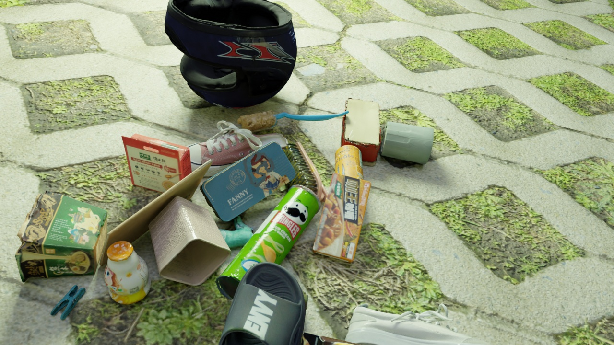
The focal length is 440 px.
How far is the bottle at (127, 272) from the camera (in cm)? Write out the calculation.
Edge pixels: (125, 240), (125, 304)
Physical span parallel to the image plane ≈ 9.7 cm
Apparent span = 304 - 240 = 64 px
Depth = focal length × physical span / apparent span = 440 × 9.7 / 64 = 66.7 cm
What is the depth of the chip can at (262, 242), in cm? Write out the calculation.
Edge pixels: (313, 191), (227, 298)
Physical span parallel to the image plane ≈ 23.8 cm
Apparent span = √((313 - 227)² + (298 - 191)²) = 137 px
Depth = focal length × physical span / apparent span = 440 × 23.8 / 137 = 76.4 cm
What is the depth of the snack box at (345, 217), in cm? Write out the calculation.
Edge pixels: (352, 177), (332, 257)
Physical span parallel to the image plane ≈ 15.1 cm
Apparent span = √((352 - 332)² + (257 - 177)²) = 82 px
Depth = focal length × physical span / apparent span = 440 × 15.1 / 82 = 81.0 cm
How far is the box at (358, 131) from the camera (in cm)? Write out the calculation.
Edge pixels: (370, 101), (364, 164)
Physical span parallel to the image plane ≈ 14.7 cm
Apparent span = √((370 - 364)² + (164 - 101)²) = 63 px
Depth = focal length × physical span / apparent span = 440 × 14.7 / 63 = 102.7 cm
